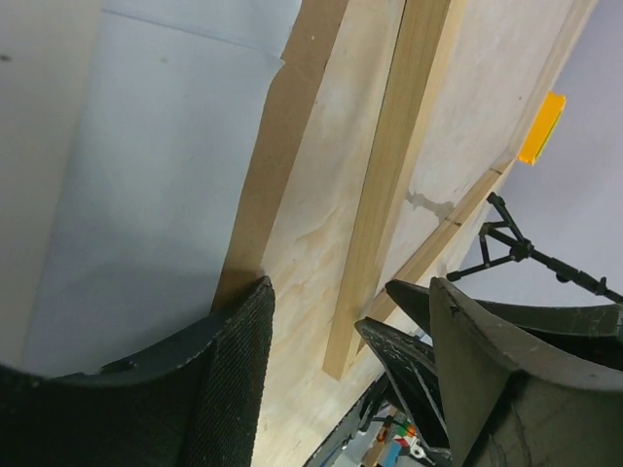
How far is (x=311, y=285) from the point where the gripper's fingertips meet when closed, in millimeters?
48

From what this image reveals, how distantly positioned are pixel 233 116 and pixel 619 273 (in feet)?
2.751

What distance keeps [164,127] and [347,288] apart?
16.3cm

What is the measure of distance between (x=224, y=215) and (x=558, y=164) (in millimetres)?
773

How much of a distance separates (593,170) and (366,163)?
69.8 centimetres

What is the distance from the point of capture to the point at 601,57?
25.34 inches

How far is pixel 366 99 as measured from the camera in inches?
5.81

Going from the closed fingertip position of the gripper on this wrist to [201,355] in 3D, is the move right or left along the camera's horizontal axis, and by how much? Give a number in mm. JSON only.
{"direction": "left", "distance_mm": 36}

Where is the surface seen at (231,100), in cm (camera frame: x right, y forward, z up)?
(-1.7, 9.2, 2.9)

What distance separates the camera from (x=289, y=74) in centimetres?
10.7

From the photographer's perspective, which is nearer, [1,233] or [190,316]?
[1,233]

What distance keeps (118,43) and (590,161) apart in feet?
2.663

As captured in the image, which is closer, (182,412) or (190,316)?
(182,412)

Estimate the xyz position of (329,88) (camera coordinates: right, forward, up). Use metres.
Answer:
(0.006, 0.124, 0.043)

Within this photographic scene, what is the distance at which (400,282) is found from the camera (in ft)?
0.792

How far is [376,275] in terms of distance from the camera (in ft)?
0.742

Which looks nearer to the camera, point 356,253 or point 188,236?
point 188,236

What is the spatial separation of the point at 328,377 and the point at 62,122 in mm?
285

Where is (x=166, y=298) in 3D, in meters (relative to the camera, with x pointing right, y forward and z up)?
(-0.036, 0.109, -0.016)

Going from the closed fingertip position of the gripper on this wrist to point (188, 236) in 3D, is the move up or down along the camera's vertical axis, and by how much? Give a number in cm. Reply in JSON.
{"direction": "up", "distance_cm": 1.9}

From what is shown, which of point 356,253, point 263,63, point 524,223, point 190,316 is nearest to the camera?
point 263,63

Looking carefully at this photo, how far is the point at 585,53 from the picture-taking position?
2.145 ft

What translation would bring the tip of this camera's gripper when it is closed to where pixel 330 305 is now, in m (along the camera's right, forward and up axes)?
(-0.004, 0.084, -0.020)

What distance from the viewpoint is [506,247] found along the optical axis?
2.132 feet

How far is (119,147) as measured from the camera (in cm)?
7.6

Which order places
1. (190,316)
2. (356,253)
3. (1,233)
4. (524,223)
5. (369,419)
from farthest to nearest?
(524,223) > (369,419) > (356,253) > (190,316) > (1,233)

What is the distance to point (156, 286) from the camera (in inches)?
4.09
